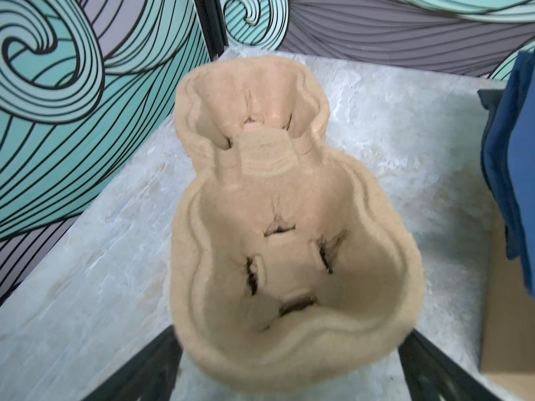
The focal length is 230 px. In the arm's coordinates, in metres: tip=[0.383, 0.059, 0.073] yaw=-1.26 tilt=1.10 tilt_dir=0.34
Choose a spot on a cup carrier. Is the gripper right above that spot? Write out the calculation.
Cup carrier: at (285, 226)
Going straight down, the gripper lands at: (287, 336)
Error right in the image ≈ -0.002 m
Error up in the image ≈ 0.060 m
Image right, in the arm's axes = (cos(yaw), sin(yaw)) = (cos(-1.26), sin(-1.26)) = (0.306, -0.952)
Image up, in the arm's axes = (-sin(yaw), cos(yaw)) = (0.952, 0.306)
Move = error right × image right + error up × image up = -0.002 × (0.306, -0.952) + 0.060 × (0.952, 0.306) = (0.057, 0.020) m
Target = tip + move = (0.383, 0.059) + (0.057, 0.020) = (0.440, 0.079) m
Length of the move = √(0.057² + 0.020²) = 0.060 m
Lined up (within 0.02 m)? 0.060 ≥ 0.02, so no
